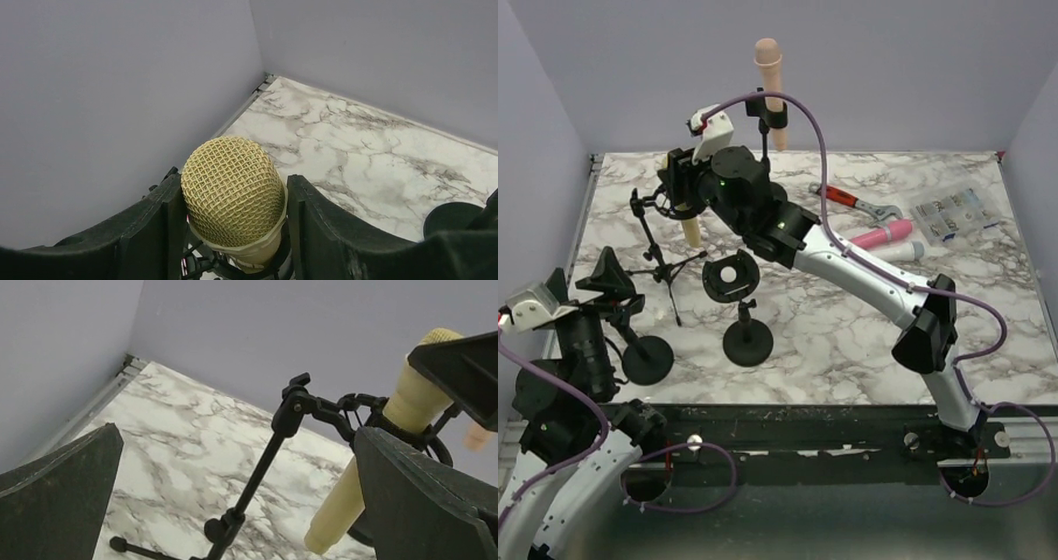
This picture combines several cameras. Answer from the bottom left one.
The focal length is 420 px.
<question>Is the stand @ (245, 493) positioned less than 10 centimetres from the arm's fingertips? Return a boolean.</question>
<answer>false</answer>
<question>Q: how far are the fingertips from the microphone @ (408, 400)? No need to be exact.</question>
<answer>19 centimetres</answer>
